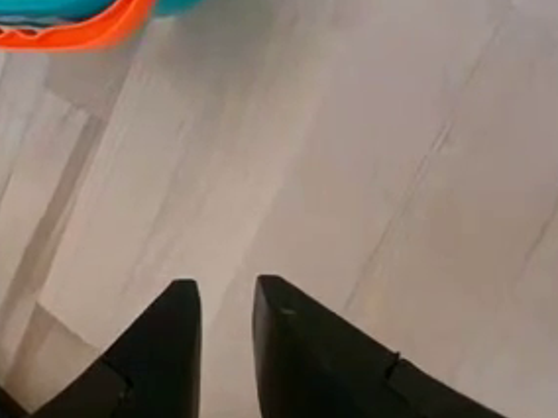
What's the distance to pixel [340, 28] from the camera position?
Answer:
265 mm
How far is pixel [399, 328] from me, looking through this camera?
Answer:
263 mm
what depth is pixel [99, 6] at
Answer:
203 mm
If I'm looking through this camera, how far away is pixel [73, 364]?
Answer:
322 mm
What's the as-the-crow-flies distance from pixel [99, 6] to pixel [238, 142]?
Answer:
97 mm
Depth estimate for pixel [464, 338], please.
Answer:
254 mm
I want to know how far pixel [238, 142] is from the camera.
Answer:
283 mm
